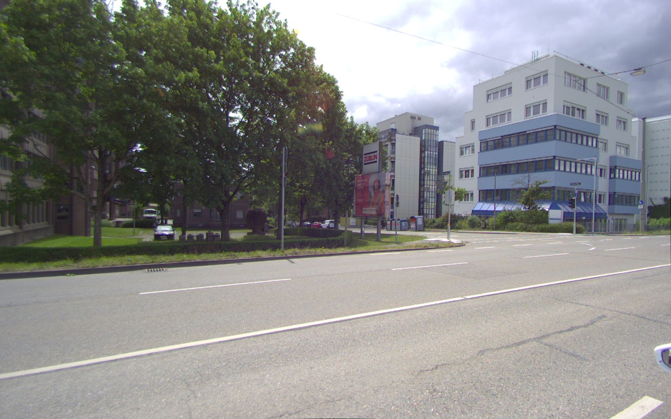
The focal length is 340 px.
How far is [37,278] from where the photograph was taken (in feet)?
25.6

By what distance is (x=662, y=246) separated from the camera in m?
15.6

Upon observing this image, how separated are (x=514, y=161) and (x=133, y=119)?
46.8 meters

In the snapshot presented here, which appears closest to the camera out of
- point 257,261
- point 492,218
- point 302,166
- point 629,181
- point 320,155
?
point 257,261

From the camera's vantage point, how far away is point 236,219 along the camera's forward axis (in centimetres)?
5188

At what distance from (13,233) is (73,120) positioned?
1800cm

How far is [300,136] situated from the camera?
21878 millimetres

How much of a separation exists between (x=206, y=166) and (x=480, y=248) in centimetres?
1415

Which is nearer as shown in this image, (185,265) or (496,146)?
(185,265)

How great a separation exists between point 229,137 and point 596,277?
1688 cm

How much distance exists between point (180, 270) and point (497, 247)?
509 inches

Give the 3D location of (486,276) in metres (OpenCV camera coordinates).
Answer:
(3.44, 1.44, 7.96)

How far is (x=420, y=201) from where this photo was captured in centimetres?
7470

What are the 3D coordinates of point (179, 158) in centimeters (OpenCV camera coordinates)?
(-699, -226, 1513)

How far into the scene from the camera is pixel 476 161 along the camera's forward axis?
52785 millimetres

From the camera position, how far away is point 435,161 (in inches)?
2932

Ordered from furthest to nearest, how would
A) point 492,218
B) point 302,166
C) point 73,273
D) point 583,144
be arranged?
point 583,144 → point 492,218 → point 302,166 → point 73,273

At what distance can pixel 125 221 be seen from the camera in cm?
4617

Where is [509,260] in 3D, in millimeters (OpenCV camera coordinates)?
(5443, 1472, 10928)

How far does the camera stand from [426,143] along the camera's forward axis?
7336 centimetres

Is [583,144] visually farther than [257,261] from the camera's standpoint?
Yes

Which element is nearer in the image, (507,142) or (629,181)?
(507,142)

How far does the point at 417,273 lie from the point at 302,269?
2.99 metres
